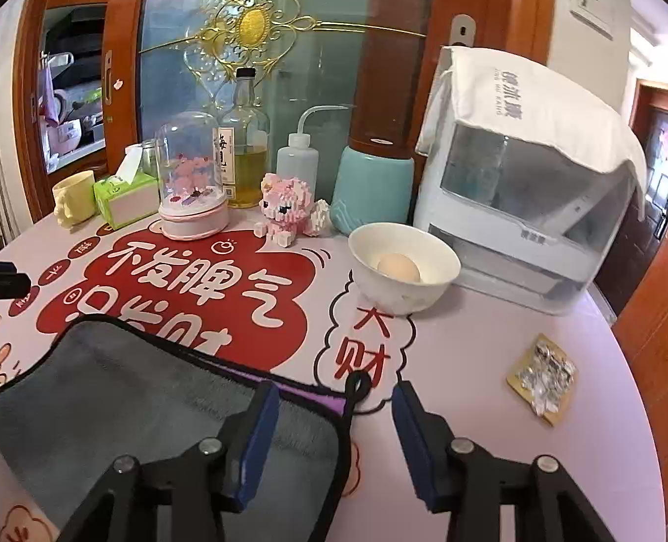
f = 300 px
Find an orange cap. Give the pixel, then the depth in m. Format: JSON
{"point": null, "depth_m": null}
Give a pixel on the white bowl, and its distance along the optical axis in m. Format: JSON
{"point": [399, 295], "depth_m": 0.27}
Locate the foil packet with one point. Format: JSON
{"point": [543, 379]}
Which of the spot at pixel (373,219) and the spot at pixel (575,220) is at the front, depth-wise? Format: JSON
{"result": "spot at pixel (575,220)"}
what depth is the spot at pixel (565,316) at
In m, please. Round it. Format: JSON
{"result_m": 0.34}
